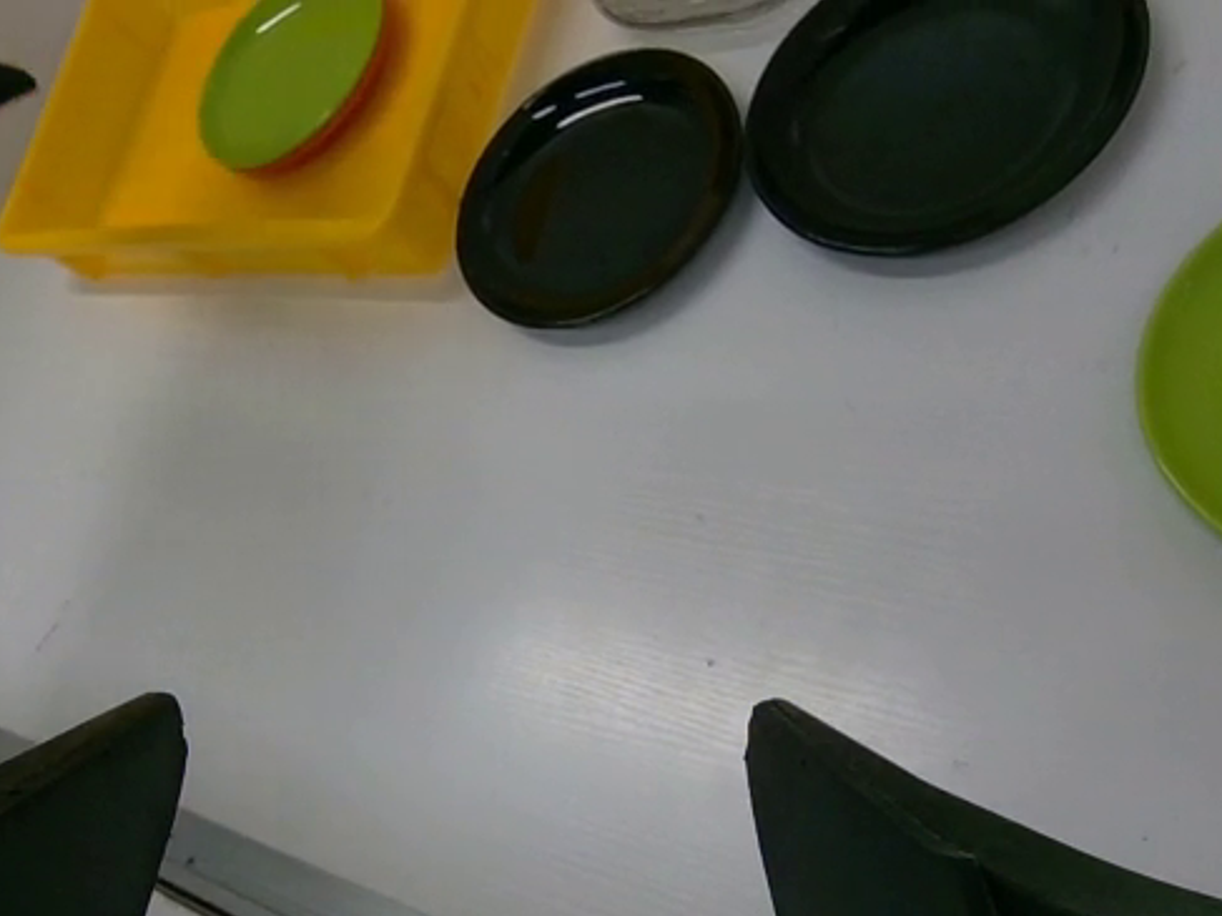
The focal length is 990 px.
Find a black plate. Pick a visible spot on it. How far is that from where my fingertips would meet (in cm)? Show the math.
Where the fingertips would meet: pixel (460, 719), depth ≈ 14.9 cm
Black plate: pixel (608, 179), depth ≈ 48.1 cm
Ahead = object depth − fingertip depth = 48.1 − 14.9 = 33.2 cm
Right of the fingertips ≈ 6.0 cm
Down from the fingertips ≈ -22.2 cm
Straight-line distance = √(ahead² + right² + down²) = √(33.2² + 6.0² + (-22.2)²) = 40.4 cm
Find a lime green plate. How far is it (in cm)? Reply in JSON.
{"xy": [1210, 355], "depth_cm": 32.9}
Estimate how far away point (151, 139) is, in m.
0.72
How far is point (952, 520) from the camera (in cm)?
36.1
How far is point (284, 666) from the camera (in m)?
0.51
